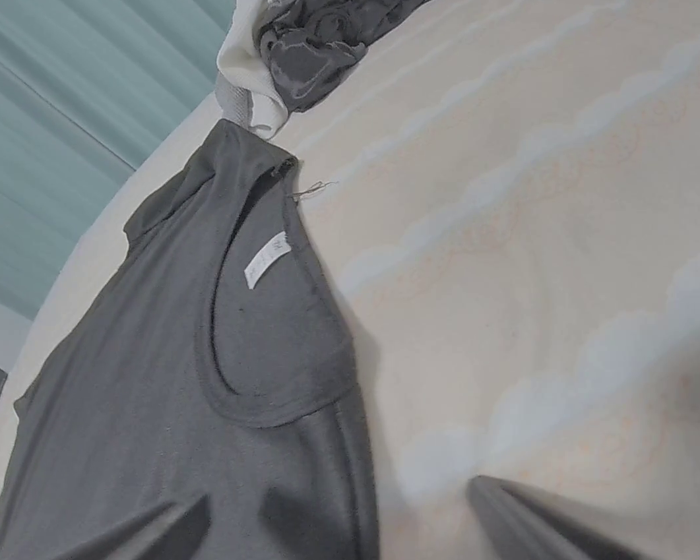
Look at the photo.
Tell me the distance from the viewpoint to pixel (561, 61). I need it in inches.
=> Approx. 5.7 inches
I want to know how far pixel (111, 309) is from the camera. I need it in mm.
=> Approx. 303 millimeters
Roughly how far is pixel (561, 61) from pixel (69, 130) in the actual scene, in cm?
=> Approx. 188.2 centimeters
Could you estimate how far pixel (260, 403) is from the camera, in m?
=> Approx. 0.117 meters
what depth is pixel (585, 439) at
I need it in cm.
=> Approx. 6.4 centimeters
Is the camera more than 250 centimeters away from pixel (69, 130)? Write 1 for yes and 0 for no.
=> 0
